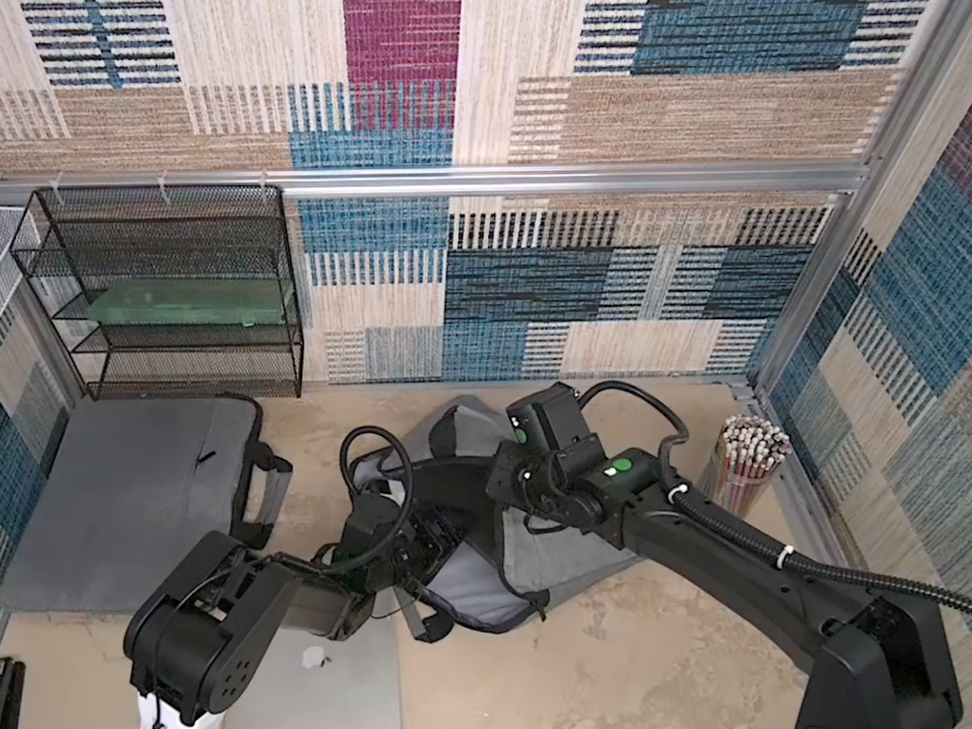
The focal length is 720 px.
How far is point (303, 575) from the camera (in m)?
0.67
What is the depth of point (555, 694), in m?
0.90
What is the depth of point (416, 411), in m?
1.19
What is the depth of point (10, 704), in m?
0.89
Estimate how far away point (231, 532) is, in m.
1.02
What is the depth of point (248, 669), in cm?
56.7
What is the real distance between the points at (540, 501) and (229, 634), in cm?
33.0
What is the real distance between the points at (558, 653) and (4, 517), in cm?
80.3
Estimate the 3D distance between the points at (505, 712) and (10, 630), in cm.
66.0
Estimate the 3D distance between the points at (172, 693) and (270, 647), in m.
0.09
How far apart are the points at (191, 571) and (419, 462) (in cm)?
39.7
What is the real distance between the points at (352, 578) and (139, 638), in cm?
30.6
